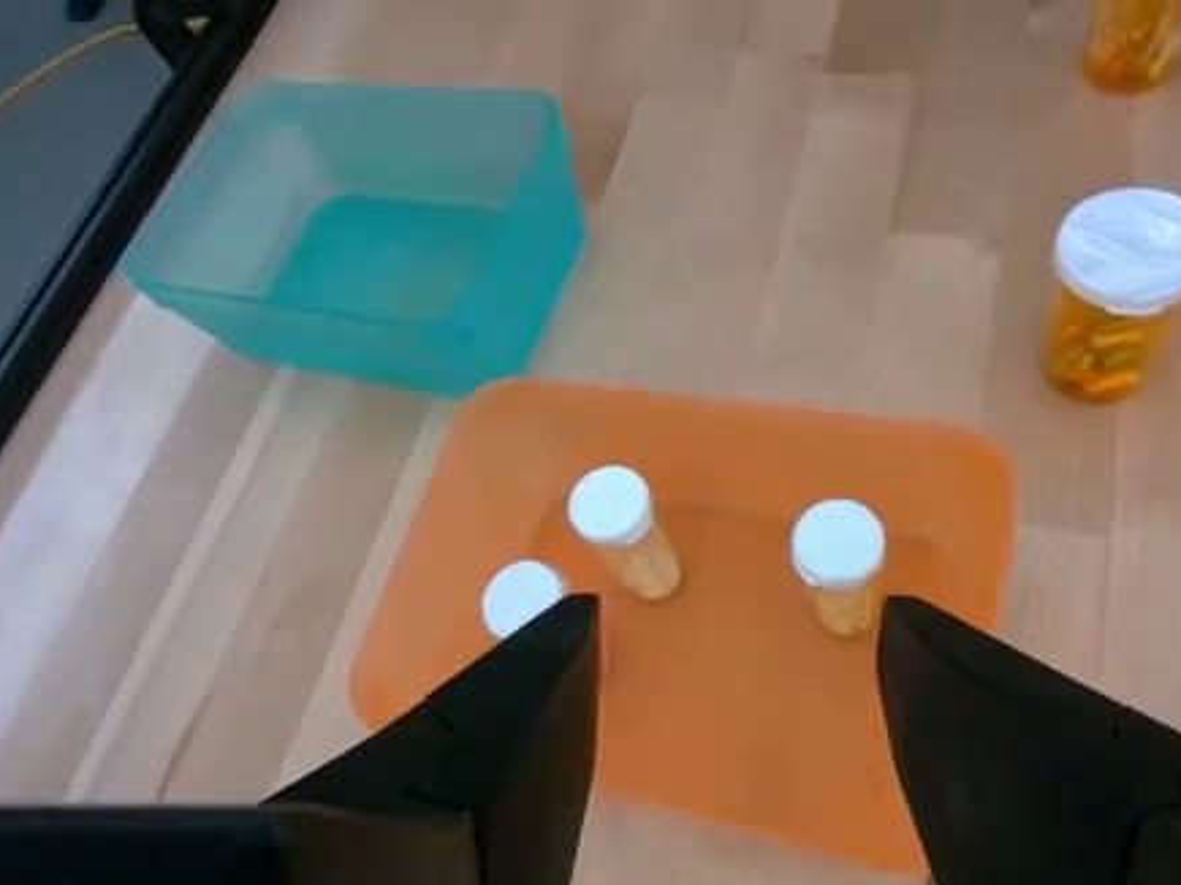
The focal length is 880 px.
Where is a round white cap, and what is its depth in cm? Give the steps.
Location: (840, 530)
Endpoints: (794, 544), (883, 544)
Apparent size = 883 − 794 = 89 px
Real size ≈ 2.6 cm
Distance from the camera = focal length × real size / apparent size = 880 × 2.6 / 89 = 25.7 cm
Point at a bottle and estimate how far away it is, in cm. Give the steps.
Location: (1133, 245)
Endpoints: (1061, 392), (1162, 191)
Apparent size = √((1162 − 1061)² + (392 − 191)²) = 225 px
Real size ≈ 7.6 cm
Distance from the camera = focal length × real size / apparent size = 880 × 7.6 / 225 = 29.7 cm
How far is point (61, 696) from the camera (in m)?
0.381
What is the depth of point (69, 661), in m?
0.389
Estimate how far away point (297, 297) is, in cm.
45.8
